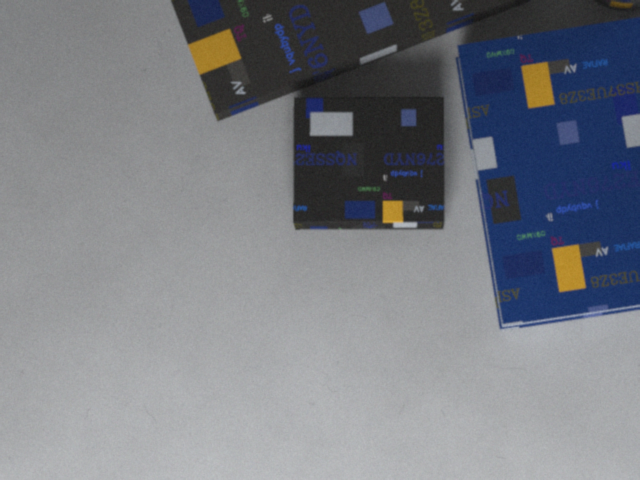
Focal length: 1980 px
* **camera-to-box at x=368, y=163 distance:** 117.8 cm.
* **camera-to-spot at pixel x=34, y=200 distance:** 121.1 cm.
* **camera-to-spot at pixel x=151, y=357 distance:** 119.5 cm.
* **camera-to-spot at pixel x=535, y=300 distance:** 116.1 cm.
